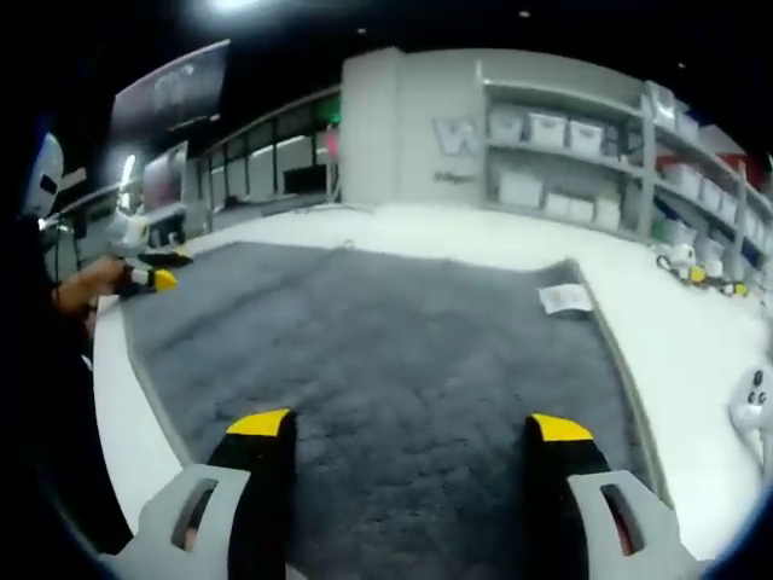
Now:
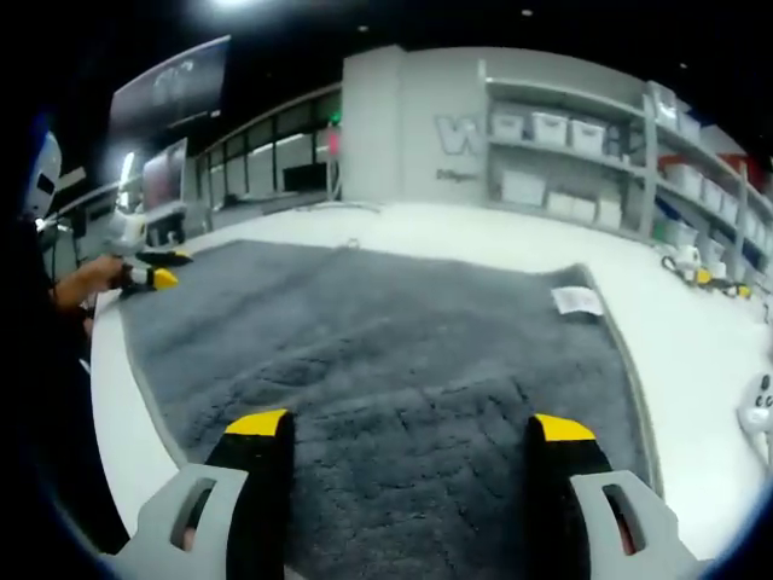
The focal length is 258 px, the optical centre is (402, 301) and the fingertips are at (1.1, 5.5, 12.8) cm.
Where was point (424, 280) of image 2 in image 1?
[416, 280]
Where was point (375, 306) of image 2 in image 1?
[368, 305]
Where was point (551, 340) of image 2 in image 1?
[540, 337]
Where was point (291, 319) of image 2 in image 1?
[288, 318]
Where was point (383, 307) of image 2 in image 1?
[376, 306]
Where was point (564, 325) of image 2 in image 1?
[554, 322]
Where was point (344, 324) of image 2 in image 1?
[339, 323]
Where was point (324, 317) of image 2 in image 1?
[319, 316]
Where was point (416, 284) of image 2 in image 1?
[408, 284]
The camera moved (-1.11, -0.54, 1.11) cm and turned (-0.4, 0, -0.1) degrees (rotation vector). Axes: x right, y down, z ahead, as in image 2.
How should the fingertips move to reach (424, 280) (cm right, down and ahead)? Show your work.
Match in image 1: (416, 280)
Lens distortion: small
Corrected for the turn = (416, 280) rotated by (0.4, 0, 0.1) degrees = (416, 278)
Shift in x = 416 - 424 = -8 px, too small to triangulate
Depth ≈ 26.0 cm
Right of the camera = (x - centre x) · depth / focal length = (424 - 402) · 26.0 / 258 = 2.2 cm
Down from the camera = (y - centre y) · depth / focal length = (280 - 301) · 26.0 / 258 = -2.1 cm
From the fingertips = (right, down, depth) - fingertips = (2.2, -2.1, 26.0) - (1.1, 5.5, 12.8) = (1.1, -7.6, 13.2) cm
Would the fingertips close on that exact spot? no
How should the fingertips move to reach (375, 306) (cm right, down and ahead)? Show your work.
Match in image 1: (368, 305)
Lens distortion: small
Corrected for the turn = (368, 305) rotated by (0.4, 0, 0.1) degrees = (368, 303)
Shift in x = 368 - 375 = -7 px, too small to triangulate
Depth ≈ 22.1 cm
Right of the camera = (x - centre x) · depth / focal length = (375 - 402) · 22.1 / 258 = -2.3 cm
Down from the camera = (y - centre y) · depth / focal length = (306 - 301) · 22.1 / 258 = 0.4 cm
From the fingertips = (right, down, depth) - fingertips = (-2.3, 0.4, 22.1) - (1.1, 5.5, 12.8) = (-3.4, -5.1, 9.3) cm
Would the fingertips close on that exact spot? no
